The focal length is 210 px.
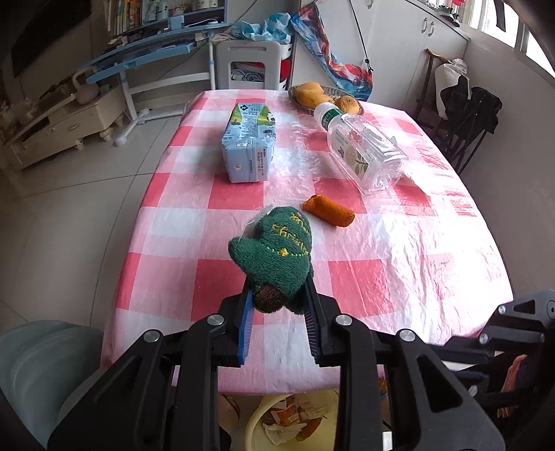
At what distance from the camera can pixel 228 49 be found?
785 mm

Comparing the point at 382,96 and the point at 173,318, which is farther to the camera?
the point at 382,96

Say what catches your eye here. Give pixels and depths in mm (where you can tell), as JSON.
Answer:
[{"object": "blue carton", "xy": [248, 146], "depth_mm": 188}, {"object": "checked tablecloth", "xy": [399, 277], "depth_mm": 174}, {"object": "yellow bin", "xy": [292, 424]}, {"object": "pale stool", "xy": [42, 367]}, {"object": "clear plastic bottle", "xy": [363, 152]}, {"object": "green knitted Christmas-tree toy", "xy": [277, 250], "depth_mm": 105}]

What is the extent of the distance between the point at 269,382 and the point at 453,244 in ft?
0.835

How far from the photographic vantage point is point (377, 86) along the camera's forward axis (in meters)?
0.989

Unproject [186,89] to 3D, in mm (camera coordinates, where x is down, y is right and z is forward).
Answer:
(-916, -601, 1131)

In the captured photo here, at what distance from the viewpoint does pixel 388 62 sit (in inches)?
33.29

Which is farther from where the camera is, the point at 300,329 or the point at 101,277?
the point at 101,277

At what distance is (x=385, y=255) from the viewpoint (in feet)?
0.613

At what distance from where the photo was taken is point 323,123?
272mm

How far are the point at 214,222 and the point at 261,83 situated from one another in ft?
3.501

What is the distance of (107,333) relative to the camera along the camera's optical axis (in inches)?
4.87

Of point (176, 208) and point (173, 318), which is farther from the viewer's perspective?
point (176, 208)

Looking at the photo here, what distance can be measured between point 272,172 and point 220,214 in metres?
0.080

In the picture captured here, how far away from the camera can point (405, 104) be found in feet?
3.527

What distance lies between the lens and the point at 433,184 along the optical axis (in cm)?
26.0

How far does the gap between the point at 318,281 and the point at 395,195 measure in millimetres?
158

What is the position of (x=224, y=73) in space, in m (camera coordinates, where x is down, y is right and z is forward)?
(-0.824, -0.279, 0.915)
